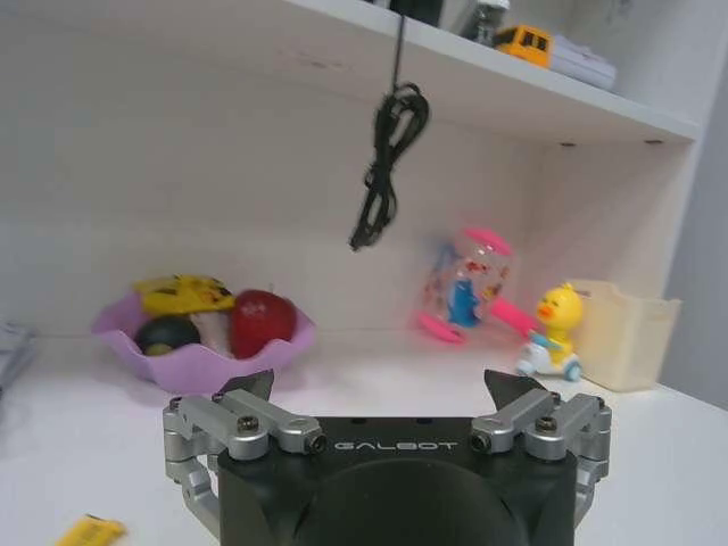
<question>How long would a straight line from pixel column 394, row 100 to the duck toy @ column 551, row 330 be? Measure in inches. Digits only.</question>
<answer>15.5</answer>
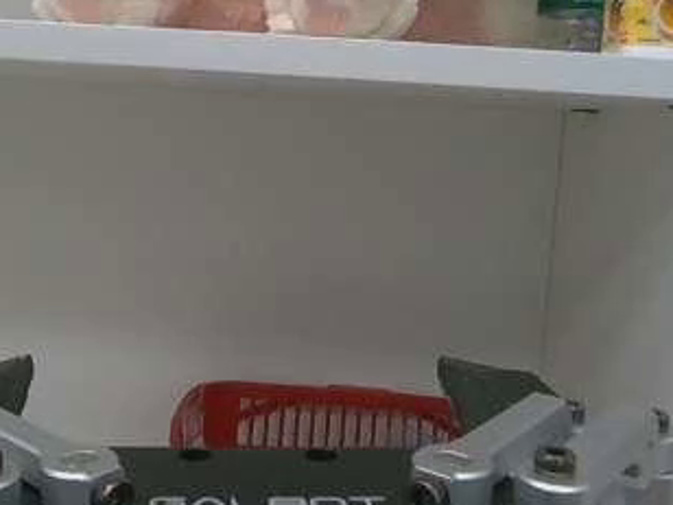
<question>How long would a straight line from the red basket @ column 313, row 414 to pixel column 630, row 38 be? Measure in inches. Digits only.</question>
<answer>13.6</answer>
